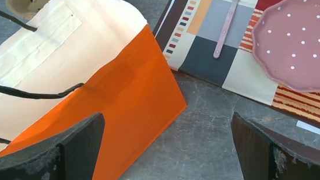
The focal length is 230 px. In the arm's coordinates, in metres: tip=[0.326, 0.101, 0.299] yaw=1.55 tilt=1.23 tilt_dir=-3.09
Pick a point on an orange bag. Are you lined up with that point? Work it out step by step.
Orange bag: at (130, 98)
Spot straight below the gripper: (199, 152)
Gap right in the image: about -0.061 m
Gap up in the image: about 0.046 m
Image right, in the arm's axes = (cos(yaw), sin(yaw)) = (cos(1.55), sin(1.55)) = (0.021, 1.000)
Image up, in the arm's axes = (-sin(yaw), cos(yaw)) = (-1.000, 0.021)
Move = gap right * image right + gap up * image up = -0.061 * (0.021, 1.000) + 0.046 * (-1.000, 0.021) = (-0.047, -0.060) m
Goal = tip + move = (0.326, 0.101) + (-0.047, -0.060) = (0.279, 0.041) m
Length of the move = sqrt((-0.047)^2 + (-0.060)^2) = 0.076 m
Lined up (within 0.02 m)? 0.076 >= 0.02, so no
